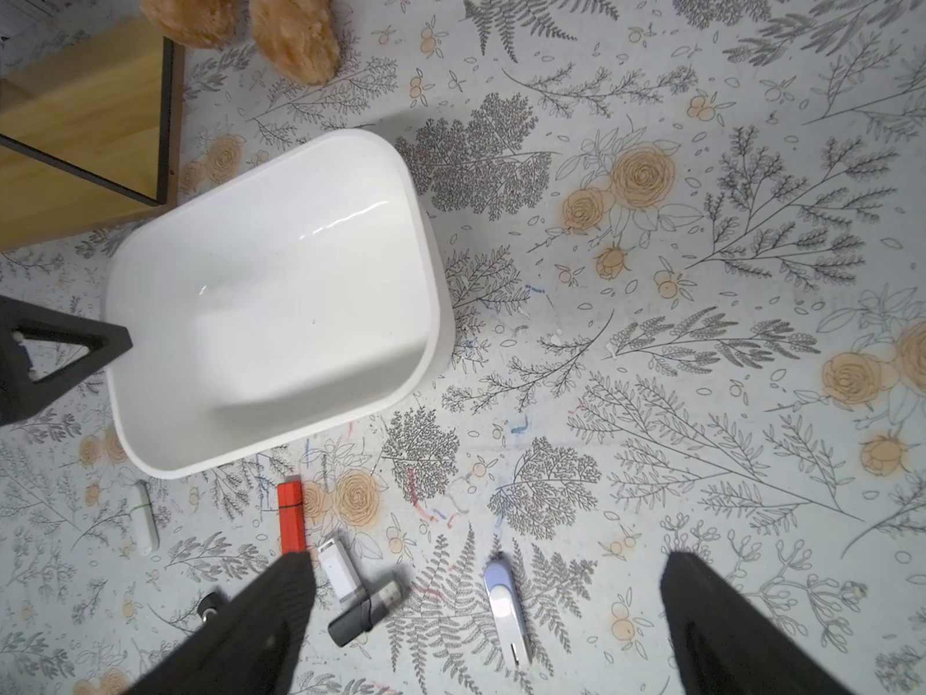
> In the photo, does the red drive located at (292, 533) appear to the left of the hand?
Yes.
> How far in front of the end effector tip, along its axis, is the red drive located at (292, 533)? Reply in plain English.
14.5 centimetres or so.
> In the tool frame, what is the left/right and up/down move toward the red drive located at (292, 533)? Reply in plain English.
Shift 15.0 centimetres left and 16.2 centimetres down.
